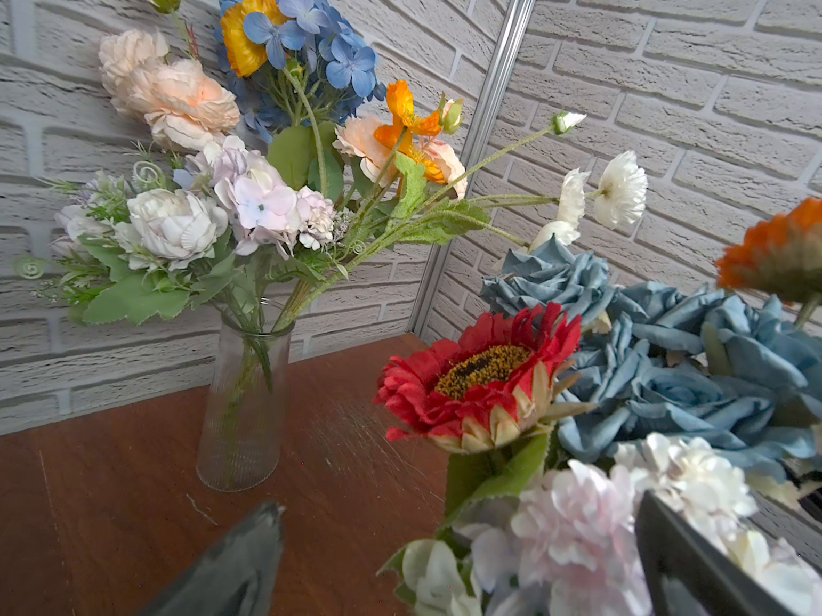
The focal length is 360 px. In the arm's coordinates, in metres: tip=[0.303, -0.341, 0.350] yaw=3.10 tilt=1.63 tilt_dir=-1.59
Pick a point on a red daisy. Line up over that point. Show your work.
Red daisy: at (464, 408)
Where the gripper would land: below the picture
Gap right in the picture: about 0.001 m
Gap up in the picture: about 0.039 m
Picture right, in the arm's axes = (cos(yaw), sin(yaw)) = (cos(3.10), sin(3.10)) = (-0.999, 0.042)
Picture up, in the arm's axes = (-sin(yaw), cos(yaw)) = (-0.042, -0.999)
Move = gap right * picture right + gap up * picture up = 0.001 * (-0.999, 0.042) + 0.039 * (-0.042, -0.999) = (-0.003, -0.039) m
Target = tip + move = (0.303, -0.341) + (-0.003, -0.039) = (0.300, -0.380) m
Distance to move = sqrt((-0.003)^2 + (-0.039)^2) = 0.039 m
Lined up before moving (within 0.02 m)? 0.039 >= 0.02, so no
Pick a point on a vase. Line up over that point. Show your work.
Vase: at (240, 444)
Where the gripper would land: below the picture
Gap right in the picture: about -0.165 m
Gap up in the picture: about 0.249 m
Picture right, in the arm's axes = (cos(yaw), sin(yaw)) = (cos(3.10), sin(3.10)) = (-0.999, 0.042)
Picture up, in the arm's axes = (-sin(yaw), cos(yaw)) = (-0.042, -0.999)
Move = gap right * picture right + gap up * picture up = -0.165 * (-0.999, 0.042) + 0.249 * (-0.042, -0.999) = (0.154, -0.256) m
Target = tip + move = (0.303, -0.341) + (0.154, -0.256) = (0.457, -0.597) m
Distance to move = sqrt(0.154^2 + (-0.256)^2) = 0.299 m
Lined up before moving (within 0.02 m)? 0.299 >= 0.02, so no
